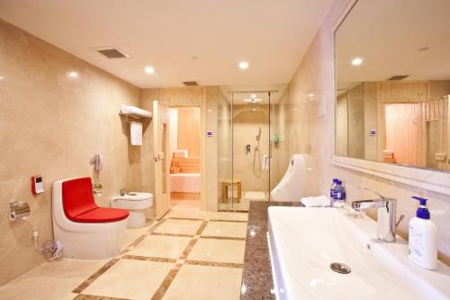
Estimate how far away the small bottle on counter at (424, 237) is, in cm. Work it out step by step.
Endpoints: (423, 197), (423, 268)
Real size ≈ 20.8 cm
Size in pixels = 268 − 197 = 71 px
Focal length ≈ 220 px
Depth = focal length × real size ÷ size in pixels = 220 × 20.8 ÷ 71 = 64.5 cm
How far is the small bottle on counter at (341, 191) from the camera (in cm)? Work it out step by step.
Endpoints: (339, 180), (341, 200)
Real size ≈ 12.5 cm
Size in pixels = √((341 − 339)² + (200 − 180)²) = 20 px
Depth = focal length × real size ÷ size in pixels = 220 × 12.5 ÷ 20 = 137.5 cm
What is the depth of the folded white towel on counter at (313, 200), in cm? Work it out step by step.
Endpoints: (300, 201), (330, 201)
Real size ≈ 20.0 cm
Size in pixels = 330 − 300 = 30 px
Depth = focal length × real size ÷ size in pixels = 220 × 20.0 ÷ 30 = 146.7 cm
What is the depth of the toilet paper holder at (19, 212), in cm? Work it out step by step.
Endpoints: (9, 211), (30, 211)
Real size ≈ 18.7 cm
Size in pixels = 30 − 9 = 21 px
Depth = focal length × real size ÷ size in pixels = 220 × 18.7 ÷ 21 = 195.9 cm
